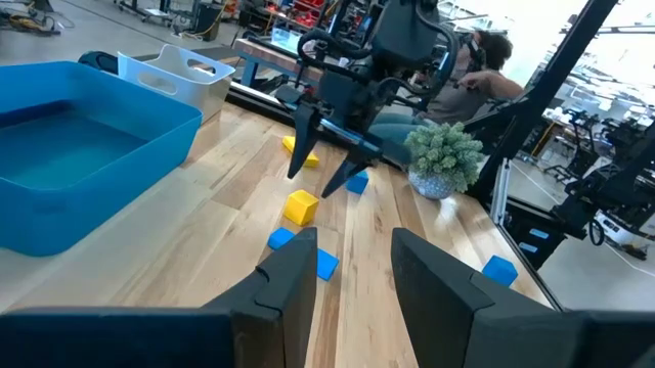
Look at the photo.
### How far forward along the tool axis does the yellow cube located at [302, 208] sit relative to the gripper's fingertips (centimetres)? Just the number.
27.7

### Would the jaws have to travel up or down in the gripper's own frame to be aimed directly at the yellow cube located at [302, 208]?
down

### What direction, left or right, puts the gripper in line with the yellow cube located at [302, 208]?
left

